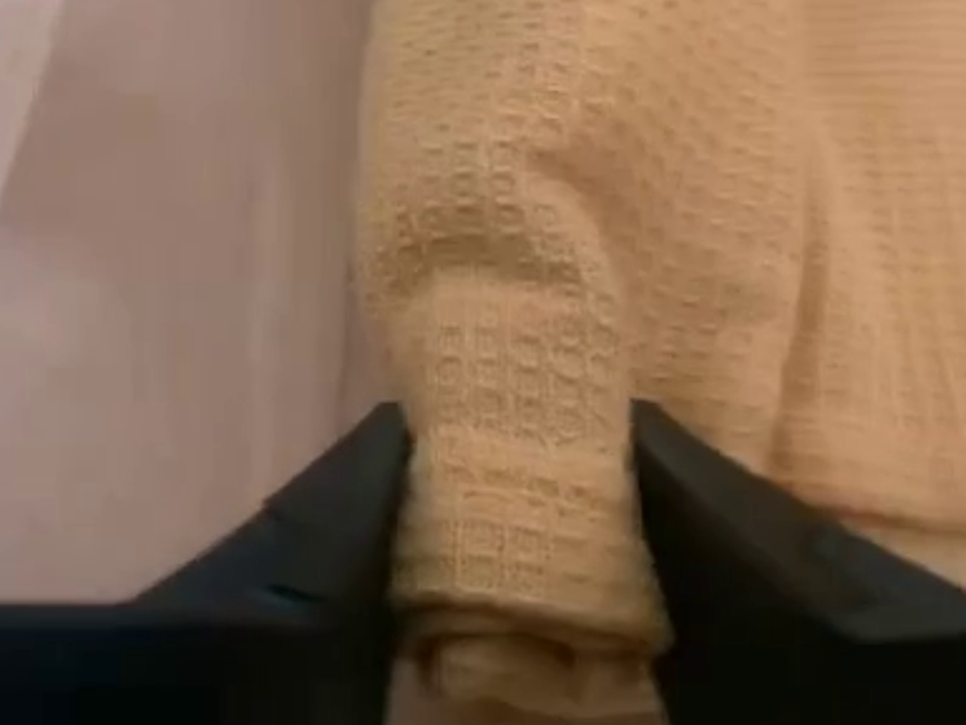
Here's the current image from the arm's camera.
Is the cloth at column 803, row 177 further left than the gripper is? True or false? false
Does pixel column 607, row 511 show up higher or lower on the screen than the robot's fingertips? lower
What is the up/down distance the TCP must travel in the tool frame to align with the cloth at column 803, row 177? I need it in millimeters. up by 30 mm
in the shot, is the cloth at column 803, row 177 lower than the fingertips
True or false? false
